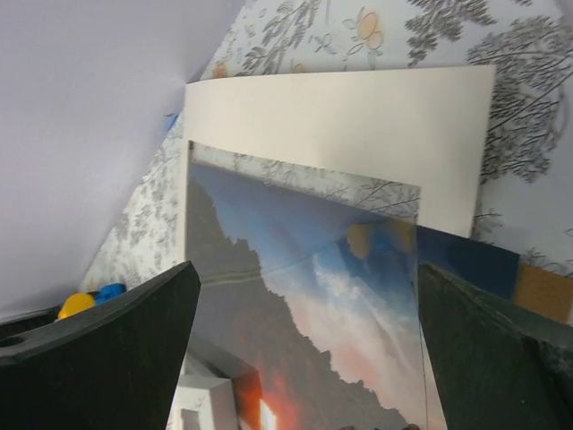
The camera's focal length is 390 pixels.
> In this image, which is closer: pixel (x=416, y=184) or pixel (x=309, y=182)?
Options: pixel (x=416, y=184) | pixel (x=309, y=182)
pixel (x=416, y=184)
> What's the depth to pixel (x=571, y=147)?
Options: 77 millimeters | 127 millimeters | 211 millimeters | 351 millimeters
127 millimeters
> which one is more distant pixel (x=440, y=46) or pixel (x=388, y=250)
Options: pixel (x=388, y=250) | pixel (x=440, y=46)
pixel (x=388, y=250)
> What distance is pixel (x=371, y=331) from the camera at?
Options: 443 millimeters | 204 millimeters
204 millimeters
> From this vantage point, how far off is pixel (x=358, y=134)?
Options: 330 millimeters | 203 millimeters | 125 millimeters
203 millimeters
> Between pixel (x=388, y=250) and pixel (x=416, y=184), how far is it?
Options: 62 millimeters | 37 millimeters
37 millimeters
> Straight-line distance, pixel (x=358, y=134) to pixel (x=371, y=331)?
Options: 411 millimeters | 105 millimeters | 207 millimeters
105 millimeters
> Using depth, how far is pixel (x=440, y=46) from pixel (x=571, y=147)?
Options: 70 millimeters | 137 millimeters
70 millimeters
